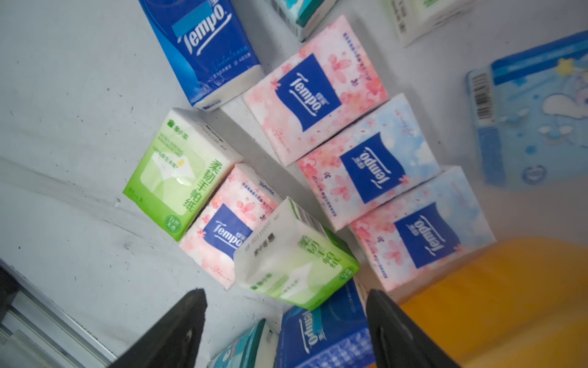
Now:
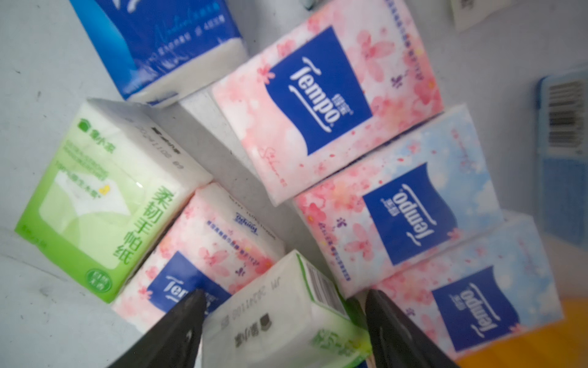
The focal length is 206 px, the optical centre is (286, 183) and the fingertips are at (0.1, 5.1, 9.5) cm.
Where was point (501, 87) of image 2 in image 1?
[441, 80]
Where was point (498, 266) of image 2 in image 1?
[439, 202]
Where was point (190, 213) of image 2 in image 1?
[232, 178]
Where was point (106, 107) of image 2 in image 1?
[182, 112]
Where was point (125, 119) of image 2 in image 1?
[192, 119]
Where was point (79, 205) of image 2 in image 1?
[164, 173]
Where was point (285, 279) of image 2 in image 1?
[282, 212]
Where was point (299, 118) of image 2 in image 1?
[296, 109]
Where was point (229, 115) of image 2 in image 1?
[254, 110]
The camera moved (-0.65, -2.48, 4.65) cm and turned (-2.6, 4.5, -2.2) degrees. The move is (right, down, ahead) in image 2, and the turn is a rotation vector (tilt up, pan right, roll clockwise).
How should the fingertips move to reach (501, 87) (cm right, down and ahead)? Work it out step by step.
Match in image 1: (441, 80)
Lens distortion: small
Without the rotation = (441, 80) rotated by (2.6, -4.5, 2.2) degrees = (424, 80)
Disparity in x = 424 - 501 = -77 px
Pixels from centre = 424 - 286 = 138 px
Depth = (focal length · move right - pixels from centre · move ahead) / disparity = (206 · (-0.65) - 138 · 4.65) / (-77) = (-133.9 - 641.7) / (-77) = -775.6 / (-77) = 10.1 cm
Right of the camera ≈ 10.6 cm
Down from the camera ≈ -4.4 cm
From the fingertips = (right, down, depth) - fingertips = (10.6, -4.4, 10.1) - (0.1, 5.1, 9.5) = (10.5, -9.5, 0.6) cm
Would closing now pinch that exact spot? no
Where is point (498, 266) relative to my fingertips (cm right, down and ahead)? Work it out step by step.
Match in image 1: (439, 202)
Lens distortion: small
Without the rotation = (439, 202) rotated by (2.6, -4.5, 2.2) degrees = (414, 197)
Disparity in x = 414 - 498 = -84 px
Pixels from centre = 414 - 286 = 128 px
Depth = (focal length · move right - pixels from centre · move ahead) / disparity = (206 · (-0.65) - 128 · 4.65) / (-84) = (-133.9 - 595.2) / (-84) = -729.1 / (-84) = 8.7 cm
Right of the camera ≈ 9.0 cm
Down from the camera ≈ 3.2 cm
From the fingertips = (right, down, depth) - fingertips = (9.0, 3.2, 8.7) - (0.1, 5.1, 9.5) = (8.9, -1.9, -0.8) cm
Would closing now pinch that exact spot? no
